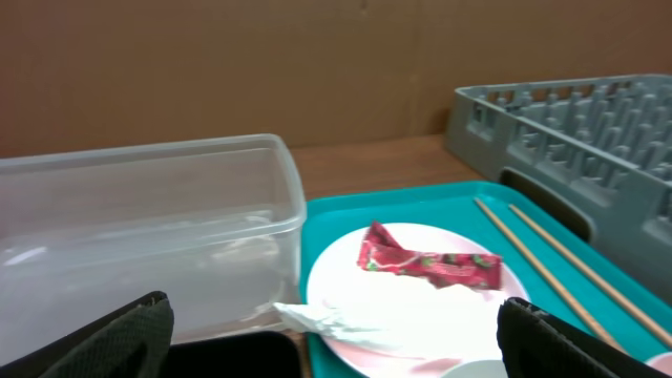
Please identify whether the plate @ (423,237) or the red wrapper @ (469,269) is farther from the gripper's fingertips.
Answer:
The plate
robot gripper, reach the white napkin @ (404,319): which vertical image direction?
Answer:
Down
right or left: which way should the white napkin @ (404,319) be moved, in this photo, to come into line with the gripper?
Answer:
Left
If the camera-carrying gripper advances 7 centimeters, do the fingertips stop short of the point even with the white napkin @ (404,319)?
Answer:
Yes
